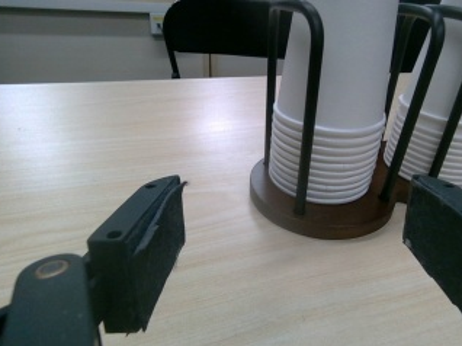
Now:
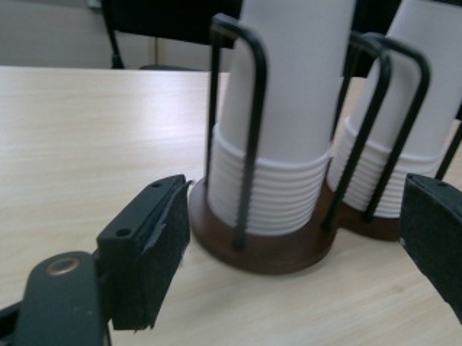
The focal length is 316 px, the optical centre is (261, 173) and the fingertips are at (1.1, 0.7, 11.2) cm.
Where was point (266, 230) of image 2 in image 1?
[325, 198]
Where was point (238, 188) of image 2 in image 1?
[298, 157]
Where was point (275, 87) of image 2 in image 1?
[330, 57]
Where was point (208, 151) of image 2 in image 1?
[267, 128]
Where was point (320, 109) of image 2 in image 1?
[374, 75]
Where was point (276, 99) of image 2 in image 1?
[331, 68]
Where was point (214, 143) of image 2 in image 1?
[273, 118]
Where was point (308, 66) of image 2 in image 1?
[361, 32]
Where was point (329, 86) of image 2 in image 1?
[381, 51]
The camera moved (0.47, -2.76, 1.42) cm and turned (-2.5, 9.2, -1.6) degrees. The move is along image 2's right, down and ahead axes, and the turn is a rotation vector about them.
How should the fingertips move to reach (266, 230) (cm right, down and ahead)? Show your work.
In image 1: (325, 198)
Lens distortion: small
With the camera's turn undone = (325, 198) rotated by (2.5, -9.2, 1.6) degrees = (273, 185)
Parallax in y = 185 - 230 = -45 px
Pixels from centre = 185 - 173 = 12 px
Depth = (focal length * move down - pixels from centre * move ahead) / parallax = (316 * (-2.76) - 12 * 1.42) / (-45) = (-872.16 - 17.04) / (-45) = -889.2 / (-45) = 19.8 cm
Right of the camera = (x - centre x) * depth / focal length = (266 - 261) * 19.8 / 316 = 0.3 cm
Down from the camera = (y - centre y) * depth / focal length = (230 - 173) * 19.8 / 316 = 3.6 cm
From the fingertips = (right, down, depth) - fingertips = (0.3, 3.6, 19.8) - (1.1, 0.7, 11.2) = (-0.8, 2.9, 8.6) cm
If I closed now, would that point be between the fingertips? no
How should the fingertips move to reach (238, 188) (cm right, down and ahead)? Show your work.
In image 1: (298, 157)
Lens distortion: small
With the camera's turn undone = (298, 157) rotated by (2.5, -9.2, 1.6) degrees = (248, 144)
Parallax in y = 144 - 188 = -44 px
Pixels from centre = 144 - 173 = -29 px
Depth = (focal length * move down - pixels from centre * move ahead) / parallax = (316 * (-2.76) - (-29) * 1.42) / (-44) = (-872.16 - (-41.18)) / (-44) = -830.98 / (-44) = 18.9 cm
Right of the camera = (x - centre x) * depth / focal length = (238 - 261) * 18.9 / 316 = -1.4 cm
Down from the camera = (y - centre y) * depth / focal length = (188 - 173) * 18.9 / 316 = 0.9 cm
From the fingertips = (right, down, depth) - fingertips = (-1.4, 0.9, 18.9) - (1.1, 0.7, 11.2) = (-2.5, 0.2, 7.7) cm
If I closed now, would that point be between the fingertips? no
